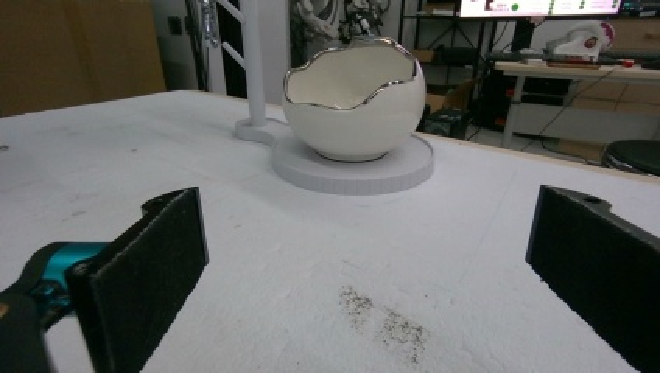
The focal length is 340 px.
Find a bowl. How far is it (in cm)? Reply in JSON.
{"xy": [355, 89], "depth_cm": 36.6}
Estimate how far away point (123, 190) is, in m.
0.296
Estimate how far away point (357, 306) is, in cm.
17.7
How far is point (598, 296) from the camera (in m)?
0.068
